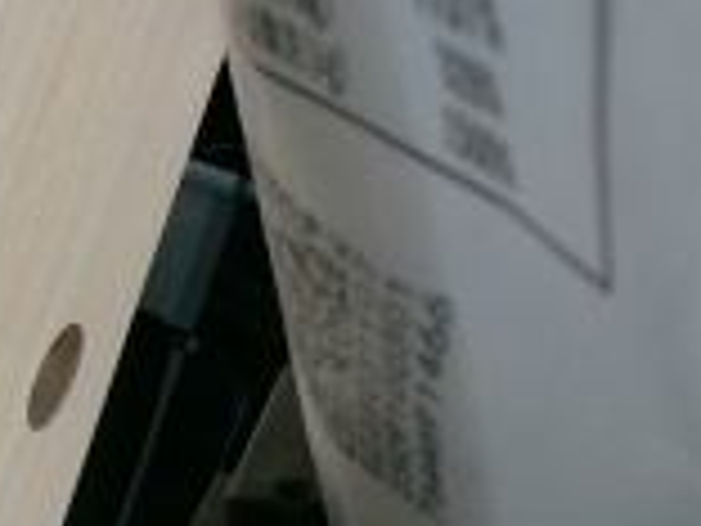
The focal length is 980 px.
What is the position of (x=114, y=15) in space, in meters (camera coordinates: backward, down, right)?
(-0.374, -0.088, -0.084)

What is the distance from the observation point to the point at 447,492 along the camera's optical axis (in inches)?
2.52

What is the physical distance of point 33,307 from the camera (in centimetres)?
38.8

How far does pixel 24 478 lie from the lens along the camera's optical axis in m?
0.44

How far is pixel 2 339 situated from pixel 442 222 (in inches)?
13.43

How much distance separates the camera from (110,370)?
19.94 inches

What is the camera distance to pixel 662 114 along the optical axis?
0.05 metres

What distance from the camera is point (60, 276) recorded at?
403mm

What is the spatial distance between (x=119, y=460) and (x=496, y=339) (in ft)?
4.47

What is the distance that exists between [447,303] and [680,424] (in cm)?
1.5

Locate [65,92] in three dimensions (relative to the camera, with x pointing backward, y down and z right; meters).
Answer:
(-0.352, -0.057, -0.096)

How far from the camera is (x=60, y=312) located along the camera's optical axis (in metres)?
0.42

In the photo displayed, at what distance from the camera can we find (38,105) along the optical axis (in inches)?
13.23

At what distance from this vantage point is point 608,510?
59 mm

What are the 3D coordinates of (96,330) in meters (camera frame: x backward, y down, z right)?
(-0.471, 0.033, -0.117)

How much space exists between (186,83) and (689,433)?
44.5cm

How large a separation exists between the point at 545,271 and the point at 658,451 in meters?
0.01
